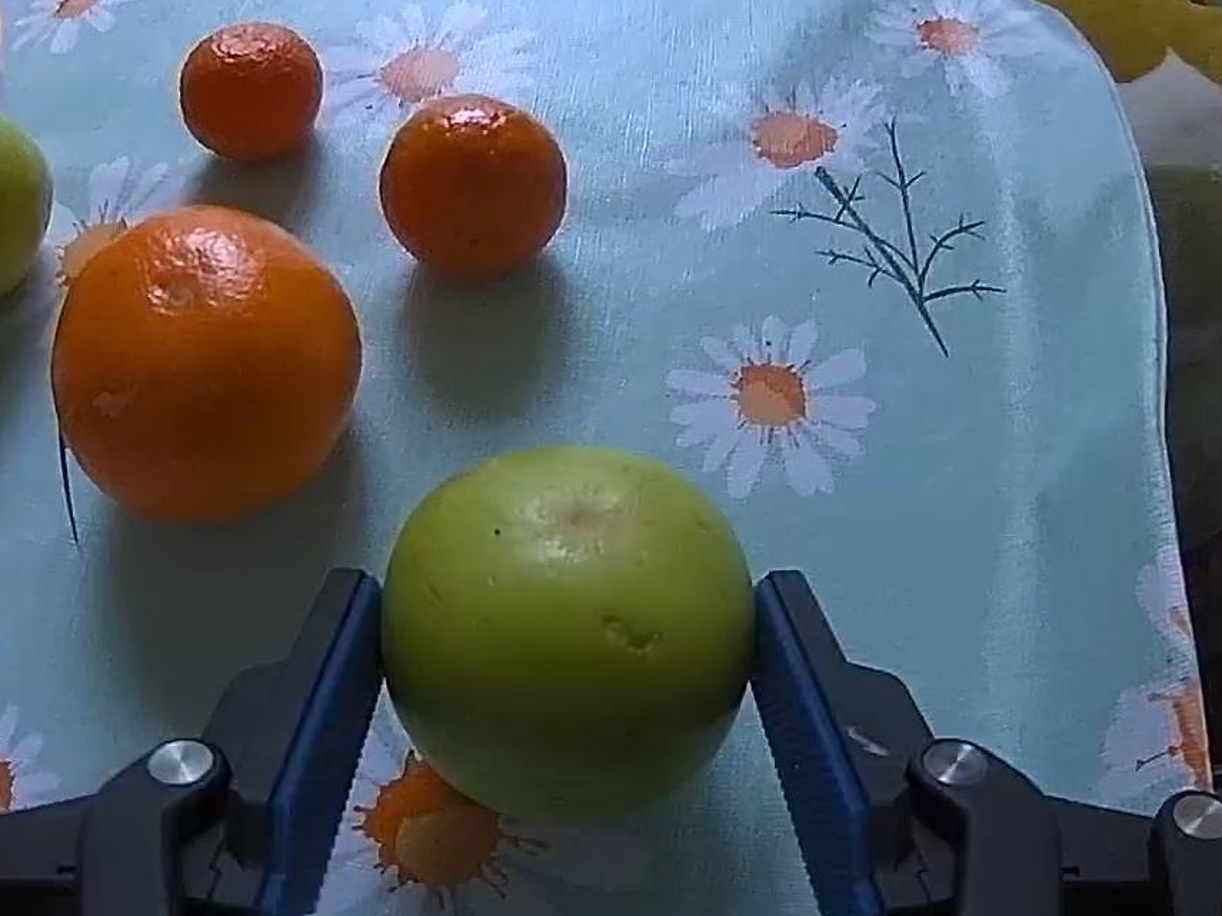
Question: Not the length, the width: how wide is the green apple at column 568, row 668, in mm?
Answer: 48 millimeters

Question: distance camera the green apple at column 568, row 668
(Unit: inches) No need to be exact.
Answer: 4 inches

